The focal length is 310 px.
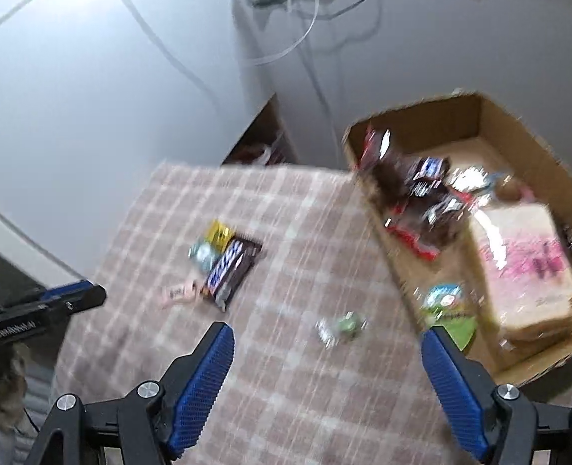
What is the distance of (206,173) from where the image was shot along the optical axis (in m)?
0.42

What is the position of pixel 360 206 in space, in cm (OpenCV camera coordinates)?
(7.4, -2.7, 30.1)

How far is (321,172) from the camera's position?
0.35 metres

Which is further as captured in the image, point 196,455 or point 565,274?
point 196,455

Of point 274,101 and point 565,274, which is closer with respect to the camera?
point 565,274

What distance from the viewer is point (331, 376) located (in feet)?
0.72

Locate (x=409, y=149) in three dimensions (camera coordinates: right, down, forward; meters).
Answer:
(0.132, -0.092, 0.308)

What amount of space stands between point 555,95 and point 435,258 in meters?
0.53

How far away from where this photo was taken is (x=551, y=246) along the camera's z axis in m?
0.17

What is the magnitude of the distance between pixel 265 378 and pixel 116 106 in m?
0.45

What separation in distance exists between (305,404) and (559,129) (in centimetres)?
71.2

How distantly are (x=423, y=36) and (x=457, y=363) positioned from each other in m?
0.61

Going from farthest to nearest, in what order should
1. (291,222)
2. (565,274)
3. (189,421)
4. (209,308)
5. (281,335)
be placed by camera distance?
(291,222)
(209,308)
(281,335)
(565,274)
(189,421)

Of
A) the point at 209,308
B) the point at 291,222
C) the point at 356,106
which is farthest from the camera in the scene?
the point at 356,106

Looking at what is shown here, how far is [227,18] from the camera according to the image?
1.813 feet

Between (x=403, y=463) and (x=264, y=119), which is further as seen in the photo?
(x=264, y=119)

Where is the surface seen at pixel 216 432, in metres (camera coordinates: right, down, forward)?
(-0.066, 0.170, 0.221)

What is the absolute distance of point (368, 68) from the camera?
589 mm

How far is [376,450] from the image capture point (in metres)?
0.17

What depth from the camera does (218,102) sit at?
0.61m

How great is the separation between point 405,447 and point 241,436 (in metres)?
0.13

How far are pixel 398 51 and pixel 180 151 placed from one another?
1.563ft

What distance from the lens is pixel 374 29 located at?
504 millimetres
